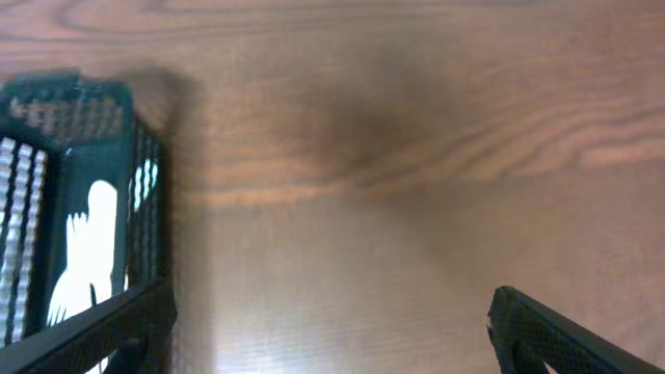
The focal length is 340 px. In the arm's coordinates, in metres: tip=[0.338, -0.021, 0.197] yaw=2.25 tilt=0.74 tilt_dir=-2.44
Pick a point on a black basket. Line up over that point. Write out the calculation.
Black basket: at (77, 140)
Where the gripper would land: (336, 298)
Offset right in the image ≈ -0.247 m
Offset up in the image ≈ 0.142 m
Image right, in the arm's axes = (cos(yaw), sin(yaw)) = (cos(2.25), sin(2.25)) = (-0.628, 0.778)
Image up, in the arm's axes = (-sin(yaw), cos(yaw)) = (-0.778, -0.628)
Move = offset right * image right + offset up * image up = -0.247 * (-0.628, 0.778) + 0.142 * (-0.778, -0.628) = (0.045, -0.281) m
Target = tip + move = (0.338, -0.021) + (0.045, -0.281) = (0.383, -0.302) m
Length of the move = sqrt(0.045^2 + (-0.281)^2) = 0.285 m
Lined up already (within 0.02 m)? 0.285 >= 0.02, so no
